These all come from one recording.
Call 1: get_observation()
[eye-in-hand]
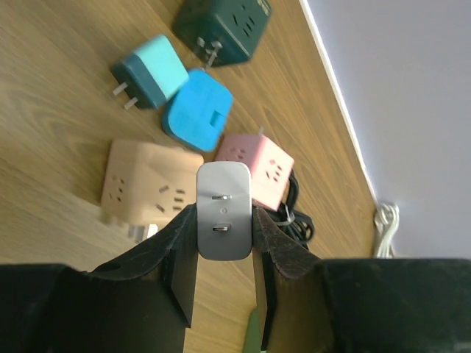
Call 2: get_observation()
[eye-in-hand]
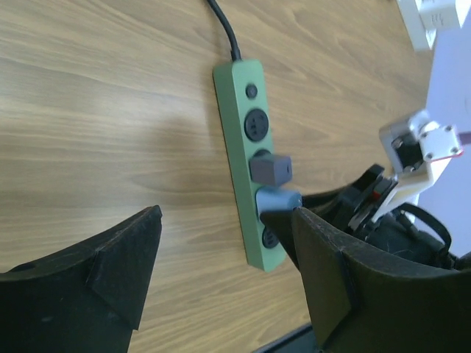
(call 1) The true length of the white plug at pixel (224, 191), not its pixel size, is 4.6 cm.
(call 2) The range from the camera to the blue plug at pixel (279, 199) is 29.5 cm.
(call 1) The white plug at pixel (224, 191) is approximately 2.6 cm in width.
